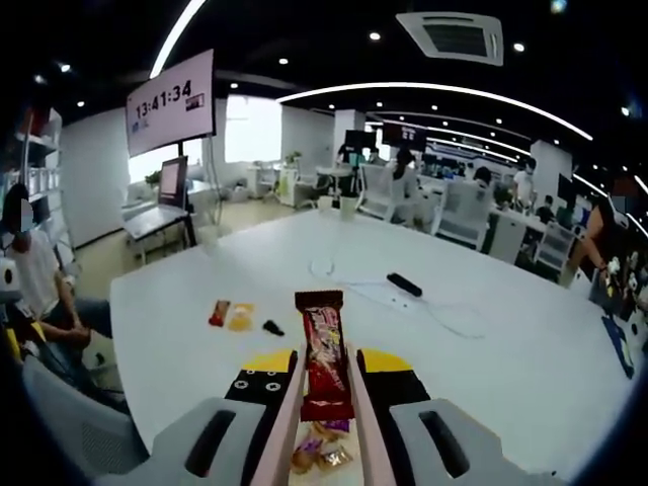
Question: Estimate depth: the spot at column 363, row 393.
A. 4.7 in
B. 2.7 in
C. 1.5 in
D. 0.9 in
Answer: B. 2.7 in

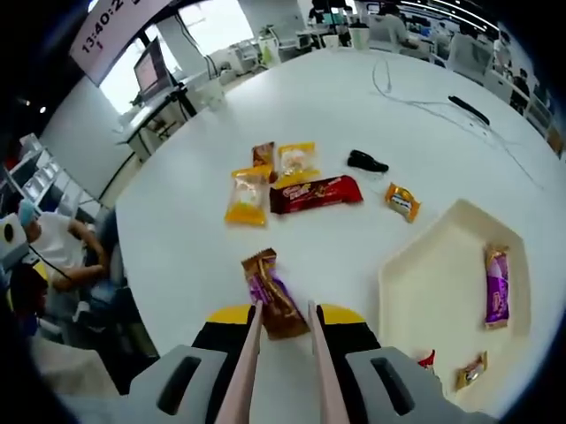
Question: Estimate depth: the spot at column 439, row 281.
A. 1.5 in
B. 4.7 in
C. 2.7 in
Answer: B. 4.7 in

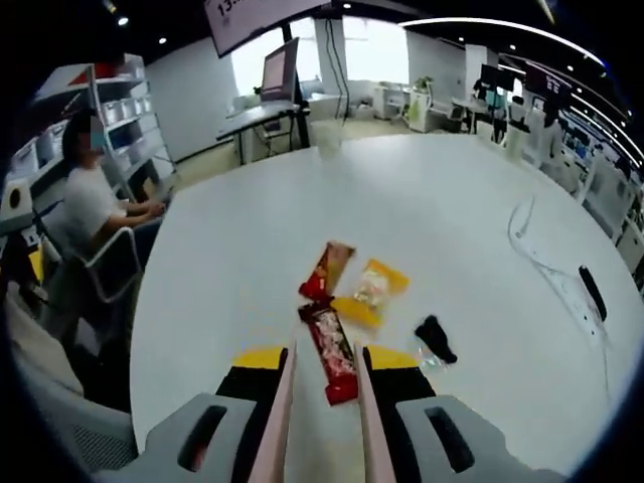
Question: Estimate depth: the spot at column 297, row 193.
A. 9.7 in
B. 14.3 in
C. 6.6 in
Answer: B. 14.3 in

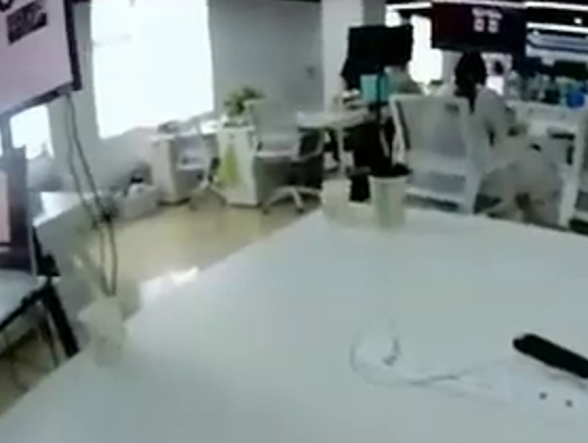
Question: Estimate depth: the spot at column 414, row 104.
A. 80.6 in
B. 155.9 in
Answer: A. 80.6 in

